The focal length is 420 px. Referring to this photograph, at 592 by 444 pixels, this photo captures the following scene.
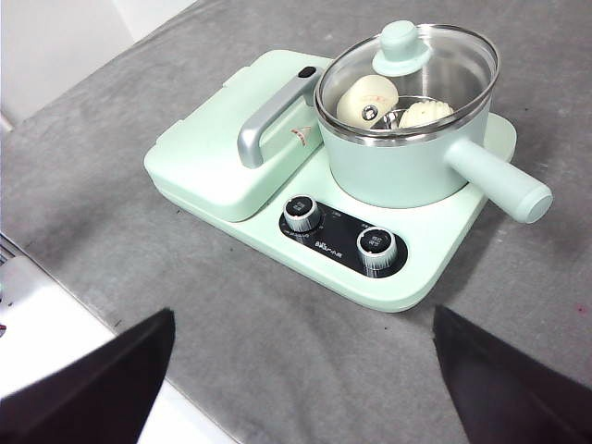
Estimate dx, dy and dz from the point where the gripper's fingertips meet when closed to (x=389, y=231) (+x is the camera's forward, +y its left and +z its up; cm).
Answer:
(23.6, -7.3, 2.0)

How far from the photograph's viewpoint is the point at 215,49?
81.5 centimetres

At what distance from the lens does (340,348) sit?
1.244ft

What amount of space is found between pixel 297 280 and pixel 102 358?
1.144 ft

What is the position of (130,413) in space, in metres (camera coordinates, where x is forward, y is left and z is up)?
(0.098, 0.040, -0.045)

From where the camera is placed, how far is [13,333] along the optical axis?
476mm

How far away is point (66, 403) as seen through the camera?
75mm

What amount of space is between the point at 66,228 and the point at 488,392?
605mm

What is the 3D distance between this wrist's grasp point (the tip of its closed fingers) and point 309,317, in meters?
0.290

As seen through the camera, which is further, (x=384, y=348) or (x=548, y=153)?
(x=548, y=153)

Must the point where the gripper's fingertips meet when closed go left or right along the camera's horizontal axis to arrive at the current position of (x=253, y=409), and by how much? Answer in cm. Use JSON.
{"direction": "left", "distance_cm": 4.4}

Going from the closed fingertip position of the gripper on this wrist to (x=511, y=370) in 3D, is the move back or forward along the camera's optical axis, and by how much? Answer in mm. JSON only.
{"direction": "back", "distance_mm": 39}

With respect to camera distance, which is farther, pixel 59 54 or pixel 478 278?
pixel 59 54

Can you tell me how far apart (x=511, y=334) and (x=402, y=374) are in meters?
0.098

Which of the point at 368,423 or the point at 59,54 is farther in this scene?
the point at 59,54

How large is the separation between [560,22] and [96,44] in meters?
1.418

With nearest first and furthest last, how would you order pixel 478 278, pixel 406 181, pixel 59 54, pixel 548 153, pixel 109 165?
pixel 406 181
pixel 478 278
pixel 548 153
pixel 109 165
pixel 59 54

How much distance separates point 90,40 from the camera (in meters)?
1.435

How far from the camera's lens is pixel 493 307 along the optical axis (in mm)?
372

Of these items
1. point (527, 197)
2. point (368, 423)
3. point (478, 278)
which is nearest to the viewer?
point (527, 197)

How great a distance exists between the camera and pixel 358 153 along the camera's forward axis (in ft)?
1.177

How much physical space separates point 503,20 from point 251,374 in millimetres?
639

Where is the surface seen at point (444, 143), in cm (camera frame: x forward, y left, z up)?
(33.6, -11.3, 6.2)

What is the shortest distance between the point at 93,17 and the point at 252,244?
1.373 metres

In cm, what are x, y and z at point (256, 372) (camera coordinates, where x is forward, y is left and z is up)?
(38.3, 4.3, -13.9)

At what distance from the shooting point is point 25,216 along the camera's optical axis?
60.8 centimetres

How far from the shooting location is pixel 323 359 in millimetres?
377
